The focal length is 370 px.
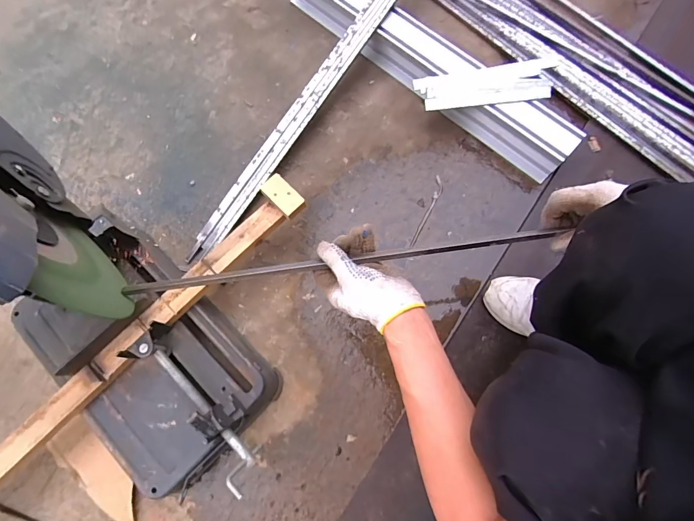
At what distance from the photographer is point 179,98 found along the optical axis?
0.878 m

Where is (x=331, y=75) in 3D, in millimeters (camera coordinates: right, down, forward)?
(-34, -396, 797)

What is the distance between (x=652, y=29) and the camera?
2.941ft

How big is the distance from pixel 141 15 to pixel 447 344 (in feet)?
3.538

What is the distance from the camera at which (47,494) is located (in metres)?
0.647

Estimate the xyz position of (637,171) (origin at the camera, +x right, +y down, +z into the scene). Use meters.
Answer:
(0.595, -0.182, 0.764)

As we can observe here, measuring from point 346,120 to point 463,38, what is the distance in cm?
35.4

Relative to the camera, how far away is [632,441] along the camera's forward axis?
0.791ft

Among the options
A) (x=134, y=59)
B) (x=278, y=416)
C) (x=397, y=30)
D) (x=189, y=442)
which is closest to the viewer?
(x=189, y=442)

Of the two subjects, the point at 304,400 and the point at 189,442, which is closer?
the point at 189,442

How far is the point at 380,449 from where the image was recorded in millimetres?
655

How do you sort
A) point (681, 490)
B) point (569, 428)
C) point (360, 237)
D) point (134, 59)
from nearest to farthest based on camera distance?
point (681, 490) → point (569, 428) → point (360, 237) → point (134, 59)

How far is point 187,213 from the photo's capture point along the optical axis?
0.795 meters

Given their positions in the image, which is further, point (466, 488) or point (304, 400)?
point (304, 400)

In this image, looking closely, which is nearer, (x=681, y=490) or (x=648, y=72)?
(x=681, y=490)

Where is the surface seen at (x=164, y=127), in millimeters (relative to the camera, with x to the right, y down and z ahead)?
(-419, -307, 857)

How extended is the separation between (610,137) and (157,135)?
98.8cm

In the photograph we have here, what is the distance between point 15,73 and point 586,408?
126.8 cm

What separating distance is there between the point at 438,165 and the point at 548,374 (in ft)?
2.005

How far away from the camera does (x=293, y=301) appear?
0.737 metres

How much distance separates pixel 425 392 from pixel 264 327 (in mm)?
406

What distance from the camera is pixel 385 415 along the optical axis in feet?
2.205

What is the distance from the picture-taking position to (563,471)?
248 mm
